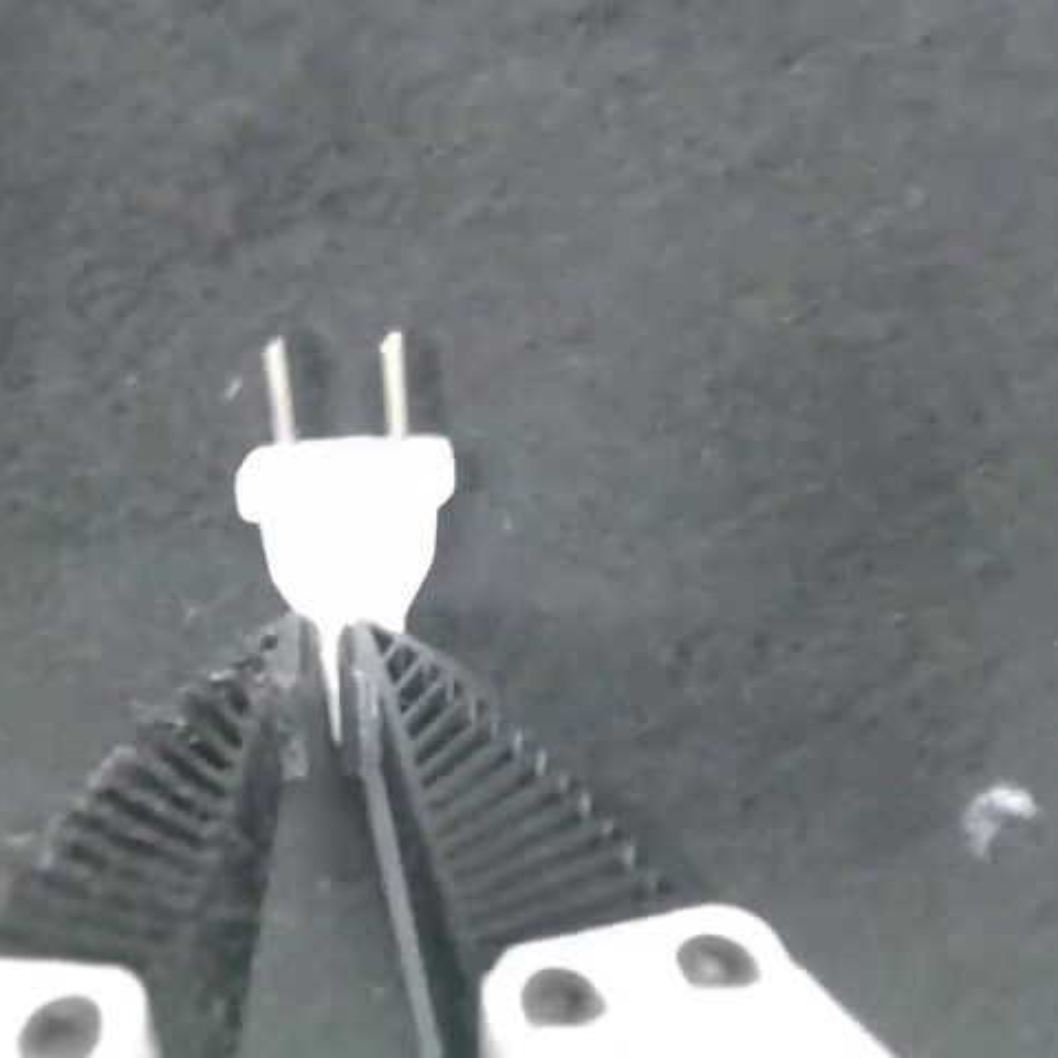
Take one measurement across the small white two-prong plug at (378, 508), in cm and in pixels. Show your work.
Physical size: about 2.4 cm
Edge pixels: (265, 556), (452, 478)
Size in pixels = sqrt((452 - 265)^2 + (556 - 478)^2) = 203 px
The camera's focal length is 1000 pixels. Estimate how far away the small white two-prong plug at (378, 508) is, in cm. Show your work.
Depth = focal length * physical size / size in pixels = 1000 * 2.4 / 203 = 11.8 cm
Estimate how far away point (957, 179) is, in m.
0.122
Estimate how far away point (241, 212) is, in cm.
11.3
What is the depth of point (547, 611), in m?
0.132
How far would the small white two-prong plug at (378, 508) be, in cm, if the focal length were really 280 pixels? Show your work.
Depth = focal length * physical size / size in pixels = 280 * 2.4 / 203 = 3.3 cm
